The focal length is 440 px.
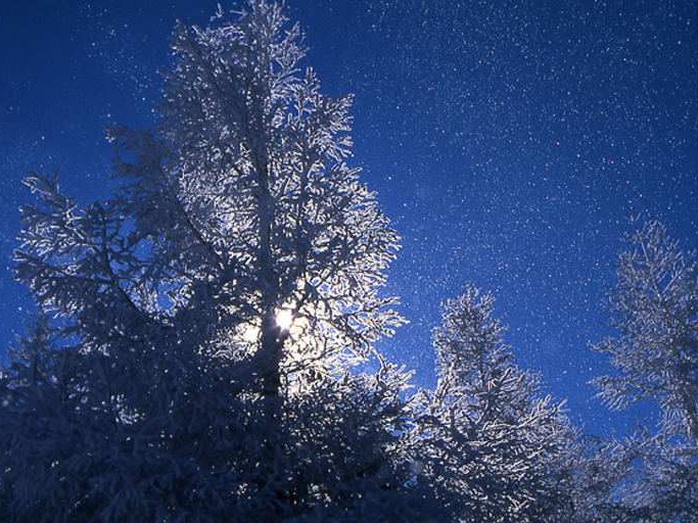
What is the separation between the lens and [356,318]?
7309 mm

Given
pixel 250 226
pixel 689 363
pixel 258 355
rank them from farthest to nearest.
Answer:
1. pixel 689 363
2. pixel 250 226
3. pixel 258 355

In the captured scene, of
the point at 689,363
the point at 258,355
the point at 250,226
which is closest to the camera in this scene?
the point at 258,355

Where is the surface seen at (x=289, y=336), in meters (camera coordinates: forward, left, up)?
(7.33, 0.99, -1.25)

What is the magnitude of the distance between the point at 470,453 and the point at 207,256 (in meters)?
4.78

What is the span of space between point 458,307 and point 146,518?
1271cm

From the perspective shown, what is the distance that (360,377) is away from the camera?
7.09m

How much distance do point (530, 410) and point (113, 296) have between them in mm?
12384

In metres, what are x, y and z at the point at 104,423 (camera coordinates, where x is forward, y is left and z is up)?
(4.44, 2.47, -1.64)

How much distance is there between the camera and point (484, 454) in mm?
6124

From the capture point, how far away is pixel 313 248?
22.6ft

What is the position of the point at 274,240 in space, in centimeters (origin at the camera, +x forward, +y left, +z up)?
(668, 113, 32)

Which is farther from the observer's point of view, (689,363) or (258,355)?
(689,363)

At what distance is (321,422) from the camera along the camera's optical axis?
6.52m

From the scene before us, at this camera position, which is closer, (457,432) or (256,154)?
(457,432)

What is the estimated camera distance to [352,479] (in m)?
6.05

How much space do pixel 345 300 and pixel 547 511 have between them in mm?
4620

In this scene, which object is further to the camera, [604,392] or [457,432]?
[604,392]

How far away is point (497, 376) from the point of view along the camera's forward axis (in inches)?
565

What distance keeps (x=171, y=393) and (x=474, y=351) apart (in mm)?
11451

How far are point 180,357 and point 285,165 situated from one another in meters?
3.87

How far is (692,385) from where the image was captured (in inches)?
429

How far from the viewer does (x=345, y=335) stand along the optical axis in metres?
7.03
